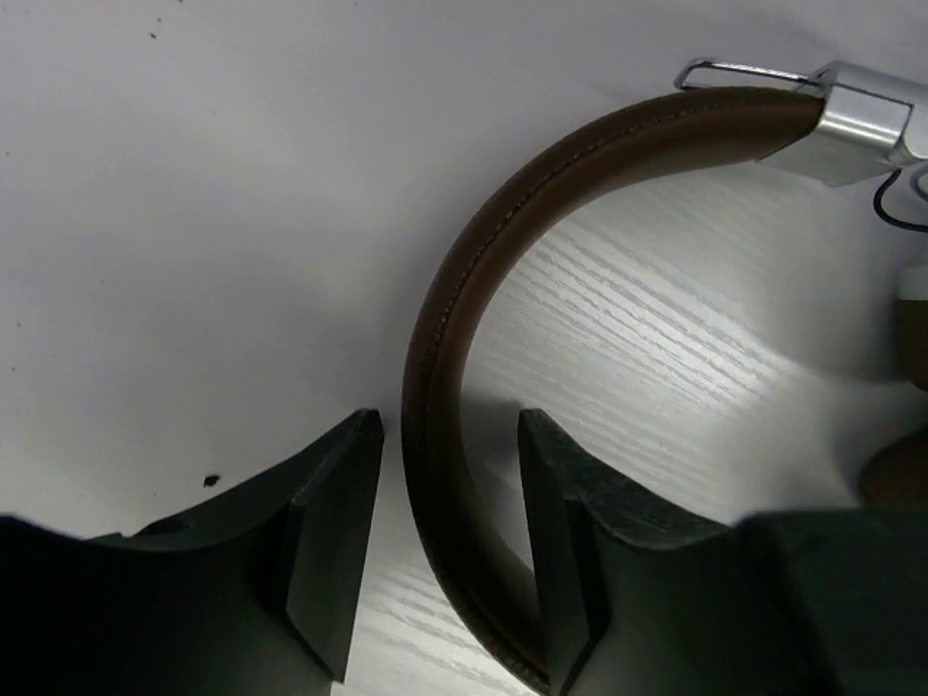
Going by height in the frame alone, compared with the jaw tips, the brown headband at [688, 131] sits higher.
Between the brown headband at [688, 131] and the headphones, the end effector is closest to the brown headband.
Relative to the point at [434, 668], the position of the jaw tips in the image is higher.
